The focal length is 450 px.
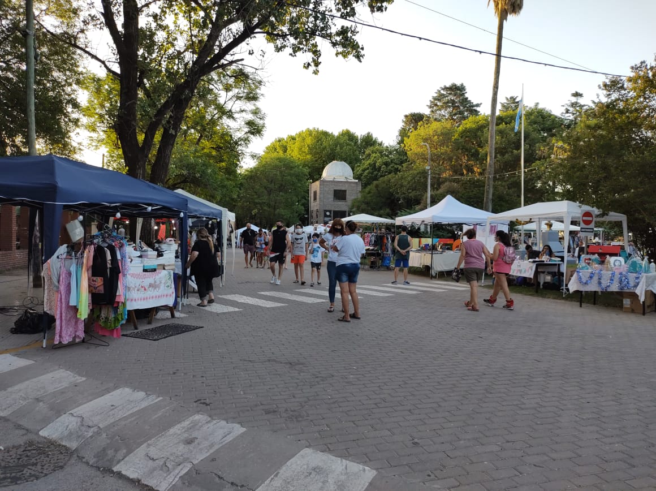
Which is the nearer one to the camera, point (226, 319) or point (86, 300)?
point (86, 300)

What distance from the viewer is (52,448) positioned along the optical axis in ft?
12.1

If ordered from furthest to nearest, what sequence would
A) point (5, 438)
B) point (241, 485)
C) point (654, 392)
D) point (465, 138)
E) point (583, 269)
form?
1. point (465, 138)
2. point (583, 269)
3. point (654, 392)
4. point (5, 438)
5. point (241, 485)

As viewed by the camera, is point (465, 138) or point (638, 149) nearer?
point (638, 149)

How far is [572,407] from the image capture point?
4379 millimetres

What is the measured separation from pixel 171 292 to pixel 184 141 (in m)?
18.9

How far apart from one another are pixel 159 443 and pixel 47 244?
13.5 feet

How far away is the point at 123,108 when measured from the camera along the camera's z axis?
12062mm

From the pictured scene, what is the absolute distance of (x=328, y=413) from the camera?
164 inches

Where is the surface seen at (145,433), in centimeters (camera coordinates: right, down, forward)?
(-153, 158, 378)

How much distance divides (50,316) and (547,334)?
8171 millimetres

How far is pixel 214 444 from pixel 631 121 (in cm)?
1354

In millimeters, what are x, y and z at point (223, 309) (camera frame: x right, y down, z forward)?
(-2233, 1366, 9555)

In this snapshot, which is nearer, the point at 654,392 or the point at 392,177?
the point at 654,392

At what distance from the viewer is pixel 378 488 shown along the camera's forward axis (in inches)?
117

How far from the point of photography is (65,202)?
6.47 metres

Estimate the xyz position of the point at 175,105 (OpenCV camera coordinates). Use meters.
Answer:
(-4.35, -3.98, 12.77)

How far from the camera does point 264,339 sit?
701 centimetres

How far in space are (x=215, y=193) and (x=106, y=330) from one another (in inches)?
883

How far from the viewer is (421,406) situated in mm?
4348

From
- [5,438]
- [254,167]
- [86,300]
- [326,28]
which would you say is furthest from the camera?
[254,167]

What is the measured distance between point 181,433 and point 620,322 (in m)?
8.86

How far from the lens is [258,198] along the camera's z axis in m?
53.6
